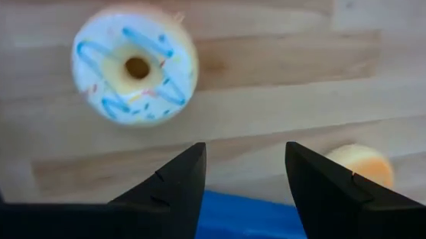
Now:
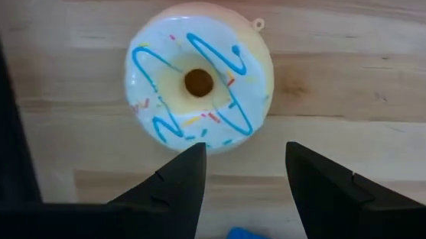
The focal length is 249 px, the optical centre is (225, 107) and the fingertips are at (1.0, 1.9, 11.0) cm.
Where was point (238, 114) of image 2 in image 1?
[171, 89]
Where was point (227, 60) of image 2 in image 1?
[157, 47]
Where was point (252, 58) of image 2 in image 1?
[176, 44]
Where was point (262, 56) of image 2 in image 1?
[185, 41]
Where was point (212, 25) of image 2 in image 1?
[142, 20]
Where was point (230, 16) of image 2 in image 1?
[156, 11]
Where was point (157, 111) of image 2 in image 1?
[105, 93]
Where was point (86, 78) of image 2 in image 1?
[33, 74]
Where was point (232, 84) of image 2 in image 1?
[163, 65]
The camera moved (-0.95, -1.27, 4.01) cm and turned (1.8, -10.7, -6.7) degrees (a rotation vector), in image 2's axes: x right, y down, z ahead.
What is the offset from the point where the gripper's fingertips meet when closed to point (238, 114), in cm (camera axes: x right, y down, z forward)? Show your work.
Same point in image 1: (171, 89)
Lens distortion: small
With the camera's turn undone = (171, 89) rotated by (-1.8, 10.7, 6.7) degrees = (220, 94)
Parallax in y = 94 - 114 = -20 px
Pixels from centre = 94 - 107 = -13 px
Depth = (focal length · move down - pixels from centre · move ahead) / parallax = (249 · (-1.27) - (-13) · 4.01) / (-20) = (-316.23 - (-52.13)) / (-20) = -264.1 / (-20) = 13.2 cm
Right of the camera = (x - centre x) · depth / focal length = (238 - 225) · 13.2 / 249 = 0.7 cm
Down from the camera = (y - centre y) · depth / focal length = (114 - 107) · 13.2 / 249 = 0.4 cm
From the fingertips = (right, down, depth) - fingertips = (0.7, 0.4, 13.2) - (1.0, 1.9, 11.0) = (-0.3, -1.5, 2.2) cm
Between the fingers? no
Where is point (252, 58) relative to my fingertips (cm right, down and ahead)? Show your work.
Same point in image 1: (176, 44)
Lens distortion: small
With the camera's turn undone = (176, 44) rotated by (-1.8, 10.7, 6.7) degrees = (230, 51)
Parallax in x = 230 - 252 = -22 px
Pixels from centre = 230 - 225 = 5 px
Depth = (focal length · move right - pixels from centre · move ahead) / parallax = (249 · (-0.95) - 5 · 4.01) / (-22) = (-236.55 - 20.05) / (-22) = -256.6 / (-22) = 11.7 cm
Right of the camera = (x - centre x) · depth / focal length = (252 - 225) · 11.7 / 249 = 1.3 cm
Down from the camera = (y - centre y) · depth / focal length = (58 - 107) · 11.7 / 249 = -2.3 cm
From the fingertips = (right, down, depth) - fingertips = (1.3, -2.3, 11.7) - (1.0, 1.9, 11.0) = (0.3, -4.2, 0.7) cm
Between the fingers? no
